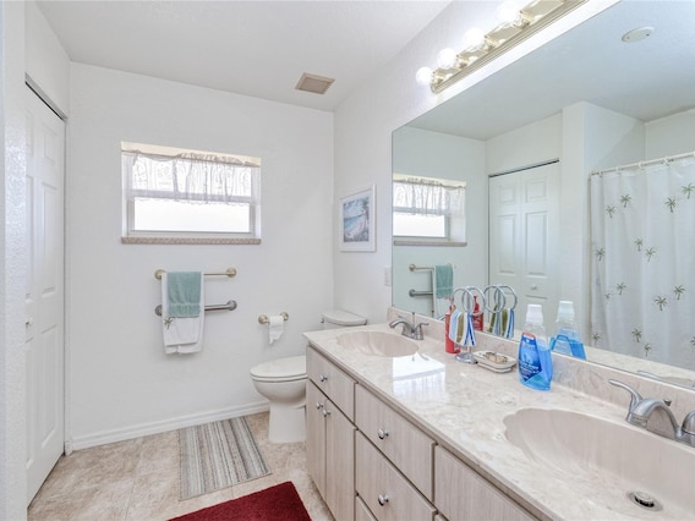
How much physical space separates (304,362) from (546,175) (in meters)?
1.74

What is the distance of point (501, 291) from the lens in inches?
53.8

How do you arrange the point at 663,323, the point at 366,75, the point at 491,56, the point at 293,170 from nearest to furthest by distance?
the point at 663,323
the point at 491,56
the point at 366,75
the point at 293,170

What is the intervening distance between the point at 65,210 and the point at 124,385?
1.14m

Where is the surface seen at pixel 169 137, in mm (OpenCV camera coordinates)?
(-1188, -820, 2240)

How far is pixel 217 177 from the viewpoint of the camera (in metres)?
2.39

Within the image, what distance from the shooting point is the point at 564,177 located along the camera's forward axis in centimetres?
113

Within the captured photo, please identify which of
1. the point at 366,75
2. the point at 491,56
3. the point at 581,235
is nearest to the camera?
the point at 581,235

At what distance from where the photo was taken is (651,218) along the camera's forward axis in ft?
3.03

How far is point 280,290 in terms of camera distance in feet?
8.45

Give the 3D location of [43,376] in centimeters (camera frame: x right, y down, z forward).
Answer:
(-155, 59, 171)

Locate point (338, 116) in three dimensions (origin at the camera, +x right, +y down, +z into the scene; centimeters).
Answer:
(-7, -113, 265)

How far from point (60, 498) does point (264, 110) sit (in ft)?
8.39

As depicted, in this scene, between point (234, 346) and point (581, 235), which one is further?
point (234, 346)

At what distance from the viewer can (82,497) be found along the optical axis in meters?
1.64

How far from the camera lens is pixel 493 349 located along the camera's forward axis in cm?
133

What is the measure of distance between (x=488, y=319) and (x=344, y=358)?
2.05ft

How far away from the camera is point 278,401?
6.86 feet

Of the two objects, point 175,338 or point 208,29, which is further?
point 175,338

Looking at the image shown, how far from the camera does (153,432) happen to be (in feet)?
7.30

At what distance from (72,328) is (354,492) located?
1907 millimetres

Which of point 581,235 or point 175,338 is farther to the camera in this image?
point 175,338

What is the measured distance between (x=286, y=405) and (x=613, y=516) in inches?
72.3
